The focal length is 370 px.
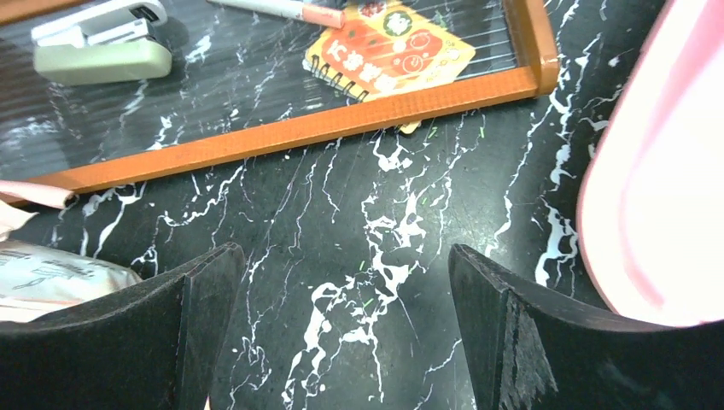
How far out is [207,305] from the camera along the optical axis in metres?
0.119

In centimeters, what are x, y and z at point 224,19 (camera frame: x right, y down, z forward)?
(-11.8, -16.2, 31.4)

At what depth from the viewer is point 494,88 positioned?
0.814 feet

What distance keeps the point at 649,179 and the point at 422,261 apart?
0.465ft

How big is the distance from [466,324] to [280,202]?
0.633 ft

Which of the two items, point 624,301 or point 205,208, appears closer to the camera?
point 624,301

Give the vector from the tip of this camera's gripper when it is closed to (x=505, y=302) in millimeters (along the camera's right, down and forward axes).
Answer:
(44, 6, -56)

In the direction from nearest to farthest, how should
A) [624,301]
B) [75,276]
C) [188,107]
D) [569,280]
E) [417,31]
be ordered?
1. [624,301]
2. [75,276]
3. [569,280]
4. [417,31]
5. [188,107]

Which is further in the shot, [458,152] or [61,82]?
[61,82]

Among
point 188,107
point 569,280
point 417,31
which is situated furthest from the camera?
point 188,107

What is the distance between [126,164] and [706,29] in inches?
14.24

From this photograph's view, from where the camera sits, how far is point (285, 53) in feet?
0.989

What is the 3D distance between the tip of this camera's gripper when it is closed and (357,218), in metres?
0.128

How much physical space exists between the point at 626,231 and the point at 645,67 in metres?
0.082

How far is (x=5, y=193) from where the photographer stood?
0.888ft

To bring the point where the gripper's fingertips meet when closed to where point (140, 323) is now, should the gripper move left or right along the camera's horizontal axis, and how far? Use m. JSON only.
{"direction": "left", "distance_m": 0.042}

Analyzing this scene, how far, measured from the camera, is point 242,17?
0.312m

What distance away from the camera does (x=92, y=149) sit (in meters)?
0.318

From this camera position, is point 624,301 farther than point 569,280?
No

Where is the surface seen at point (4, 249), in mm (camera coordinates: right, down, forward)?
(-222, 25, 227)

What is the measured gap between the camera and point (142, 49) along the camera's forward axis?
0.287 meters

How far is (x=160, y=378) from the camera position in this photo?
9.0cm

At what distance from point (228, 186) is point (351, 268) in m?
0.119

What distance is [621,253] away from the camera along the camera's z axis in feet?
0.551

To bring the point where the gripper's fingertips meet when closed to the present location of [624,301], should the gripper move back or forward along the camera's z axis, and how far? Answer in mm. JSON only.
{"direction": "forward", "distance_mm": 19}

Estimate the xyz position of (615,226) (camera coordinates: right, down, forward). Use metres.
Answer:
(0.117, 0.008, 0.170)
